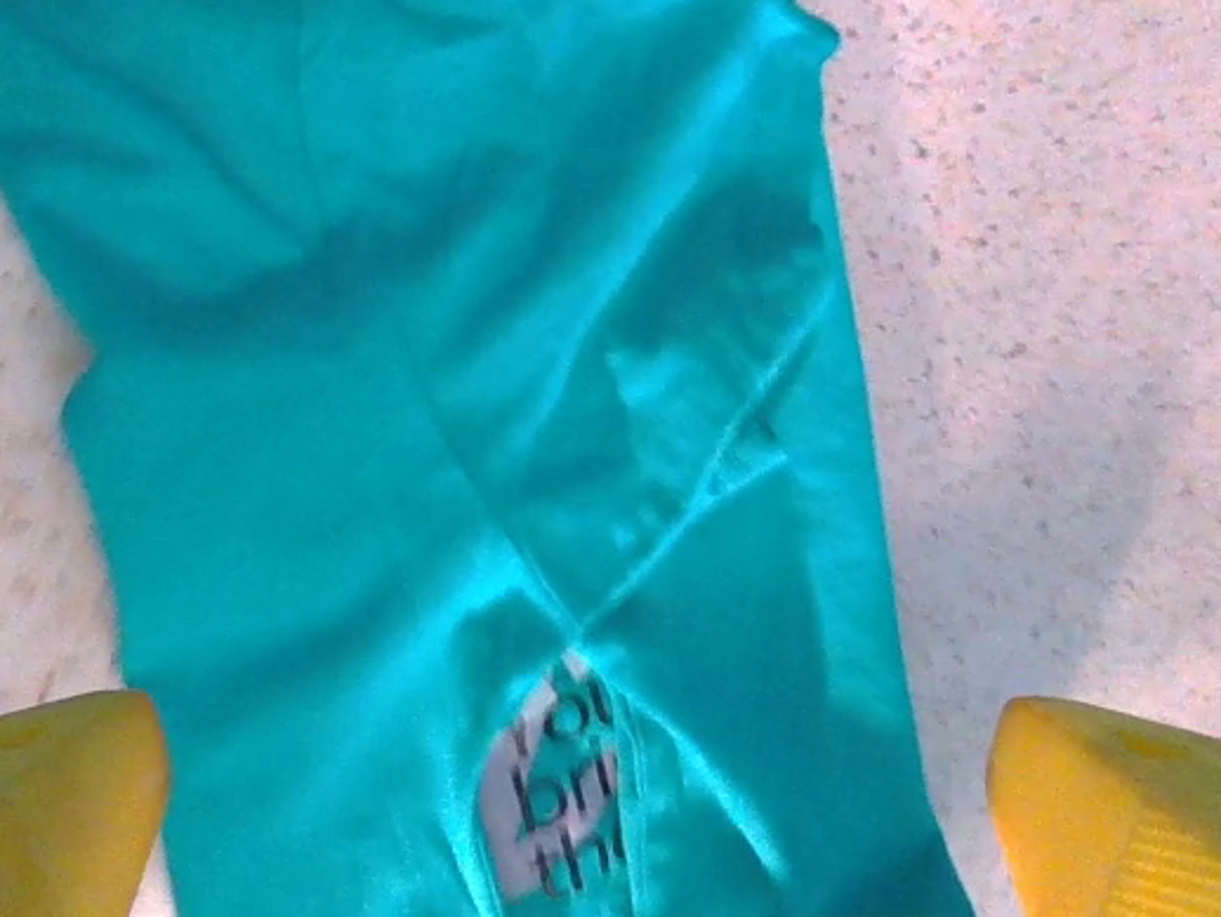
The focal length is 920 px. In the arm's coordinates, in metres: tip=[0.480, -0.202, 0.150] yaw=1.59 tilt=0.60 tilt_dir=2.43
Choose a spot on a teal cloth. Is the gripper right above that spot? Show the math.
Teal cloth: at (423, 199)
Where the gripper would land: (345, 541)
Offset right in the image ≈ 0.018 m
Offset up in the image ≈ 0.078 m
Image right, in the arm's axes = (cos(yaw), sin(yaw)) = (cos(1.59), sin(1.59)) = (-0.019, 1.000)
Image up, in the arm's axes = (-sin(yaw), cos(yaw)) = (-1.000, -0.019)
Move = offset right × image right + offset up × image up = 0.018 × (-0.019, 1.000) + 0.078 × (-1.000, -0.019) = (-0.078, 0.017) m
New position = tip + move = (0.480, -0.202) + (-0.078, 0.017) = (0.402, -0.185) m
Distance to move = √((-0.078)² + 0.017²) = 0.080 m
Lined up (within 0.02 m)? 0.080 ≥ 0.02, so no
